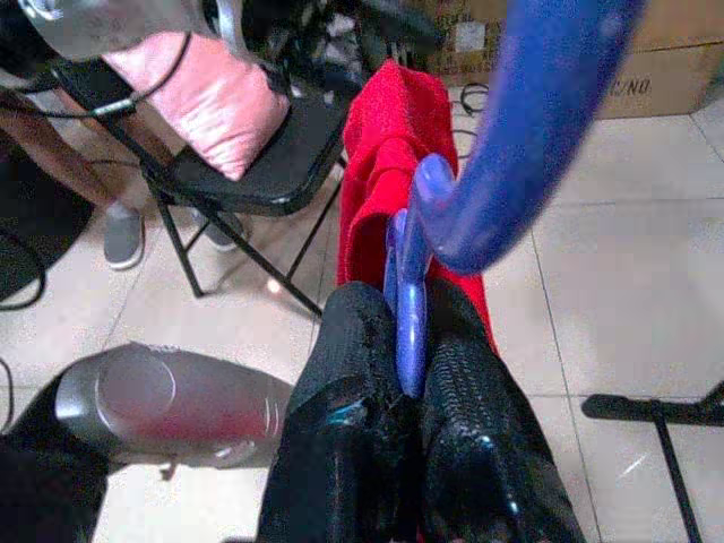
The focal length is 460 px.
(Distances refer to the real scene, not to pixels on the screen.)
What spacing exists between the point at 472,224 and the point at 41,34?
34.1 cm

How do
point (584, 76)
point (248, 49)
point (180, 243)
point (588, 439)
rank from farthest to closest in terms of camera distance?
point (180, 243) → point (588, 439) → point (248, 49) → point (584, 76)

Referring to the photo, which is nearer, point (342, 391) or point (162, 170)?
point (342, 391)

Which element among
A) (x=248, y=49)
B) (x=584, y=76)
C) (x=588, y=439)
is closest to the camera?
(x=584, y=76)

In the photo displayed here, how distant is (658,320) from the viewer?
38.07 inches

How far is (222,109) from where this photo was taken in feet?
2.88

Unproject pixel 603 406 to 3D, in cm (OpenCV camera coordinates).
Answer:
(45.4, 26.8, 84.7)

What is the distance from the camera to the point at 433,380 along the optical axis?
6.3 cm

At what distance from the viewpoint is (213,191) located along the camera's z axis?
0.92 m

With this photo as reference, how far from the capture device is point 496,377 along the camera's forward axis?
6.2 centimetres

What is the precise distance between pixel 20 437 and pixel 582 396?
2.931ft

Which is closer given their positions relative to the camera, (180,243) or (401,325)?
(401,325)

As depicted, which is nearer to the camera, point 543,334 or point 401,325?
point 401,325

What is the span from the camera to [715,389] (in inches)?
30.37

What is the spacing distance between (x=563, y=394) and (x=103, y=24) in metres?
0.92

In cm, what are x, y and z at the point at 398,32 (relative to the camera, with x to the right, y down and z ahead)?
(2.1, -13.1, 25.8)

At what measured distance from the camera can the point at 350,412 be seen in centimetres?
5.8

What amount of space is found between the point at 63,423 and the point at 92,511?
0.06 meters

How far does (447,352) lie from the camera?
6.5 centimetres

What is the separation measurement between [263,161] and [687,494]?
3.207ft

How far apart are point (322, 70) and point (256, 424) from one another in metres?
0.32

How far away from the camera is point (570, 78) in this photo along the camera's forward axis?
0.193ft

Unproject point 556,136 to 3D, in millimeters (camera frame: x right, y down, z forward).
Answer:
(26, -17, 60)
